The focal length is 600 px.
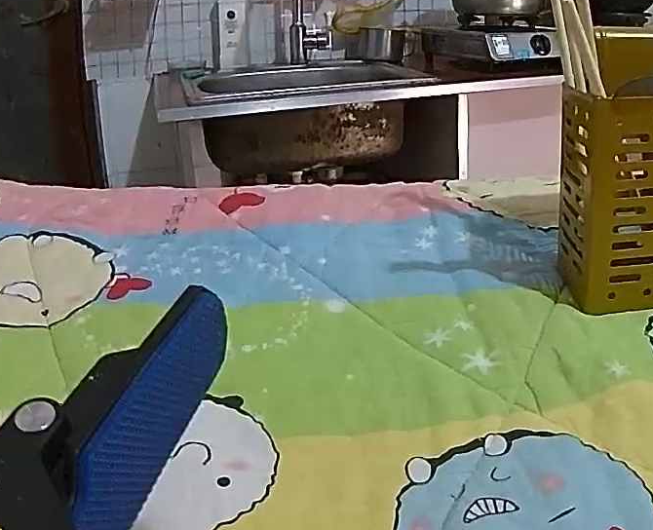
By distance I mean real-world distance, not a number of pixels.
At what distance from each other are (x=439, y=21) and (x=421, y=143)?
0.412m

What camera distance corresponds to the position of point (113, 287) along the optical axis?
392mm

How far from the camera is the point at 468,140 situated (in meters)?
1.242

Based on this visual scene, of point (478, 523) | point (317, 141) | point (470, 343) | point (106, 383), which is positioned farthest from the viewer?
point (317, 141)

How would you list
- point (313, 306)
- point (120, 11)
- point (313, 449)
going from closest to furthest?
point (313, 449) < point (313, 306) < point (120, 11)

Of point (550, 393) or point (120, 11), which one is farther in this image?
point (120, 11)

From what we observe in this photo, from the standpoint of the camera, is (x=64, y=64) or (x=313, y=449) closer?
(x=313, y=449)

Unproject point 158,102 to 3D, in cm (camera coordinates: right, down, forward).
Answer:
(-33.1, -29.1, 109.9)

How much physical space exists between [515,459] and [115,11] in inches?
60.95

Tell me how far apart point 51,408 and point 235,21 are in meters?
1.544

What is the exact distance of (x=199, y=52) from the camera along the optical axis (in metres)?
1.540

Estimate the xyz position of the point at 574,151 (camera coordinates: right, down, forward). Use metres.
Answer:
(0.145, -0.065, 0.328)

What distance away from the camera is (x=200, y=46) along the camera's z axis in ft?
5.030

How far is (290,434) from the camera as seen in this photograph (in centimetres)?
26.3

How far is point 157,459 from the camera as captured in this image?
0.092 metres

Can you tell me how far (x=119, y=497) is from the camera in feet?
0.264

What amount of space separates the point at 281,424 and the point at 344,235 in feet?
0.688

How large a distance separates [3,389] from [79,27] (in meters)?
1.420

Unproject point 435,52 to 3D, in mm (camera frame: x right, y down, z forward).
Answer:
(277, -553, 1483)

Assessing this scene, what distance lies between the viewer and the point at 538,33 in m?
1.290

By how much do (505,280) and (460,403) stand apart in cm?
12.7

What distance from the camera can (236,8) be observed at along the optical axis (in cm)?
145.5

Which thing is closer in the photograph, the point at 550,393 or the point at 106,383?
the point at 106,383
